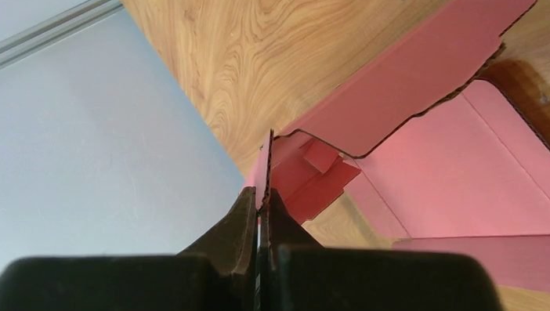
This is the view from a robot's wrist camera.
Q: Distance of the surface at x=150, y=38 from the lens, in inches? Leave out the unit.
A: 24.0
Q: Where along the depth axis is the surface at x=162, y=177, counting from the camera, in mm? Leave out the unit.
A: 659
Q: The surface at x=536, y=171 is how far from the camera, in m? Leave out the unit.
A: 0.135
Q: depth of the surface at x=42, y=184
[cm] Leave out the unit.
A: 60.5
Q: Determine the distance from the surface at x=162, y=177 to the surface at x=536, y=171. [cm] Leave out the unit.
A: 61.8
